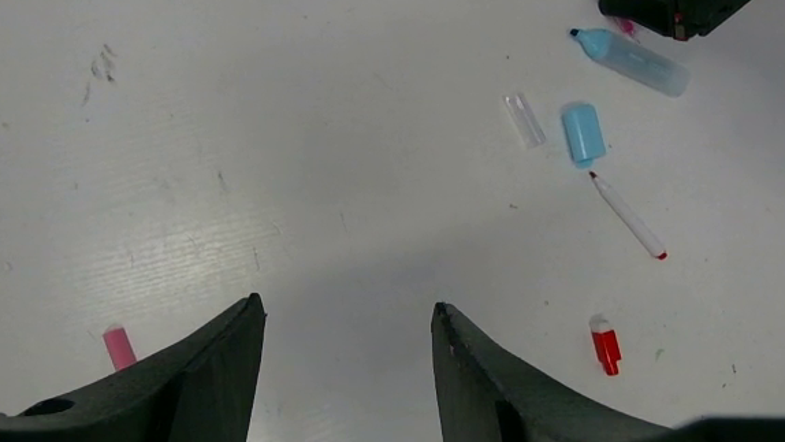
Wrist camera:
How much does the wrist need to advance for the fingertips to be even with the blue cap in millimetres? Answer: 232 millimetres
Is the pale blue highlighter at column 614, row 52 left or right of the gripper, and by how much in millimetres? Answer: 191 millimetres to the right
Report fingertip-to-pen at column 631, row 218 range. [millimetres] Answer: 338 millimetres
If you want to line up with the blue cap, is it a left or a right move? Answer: Right
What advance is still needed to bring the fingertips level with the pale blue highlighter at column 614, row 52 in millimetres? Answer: 296 millimetres
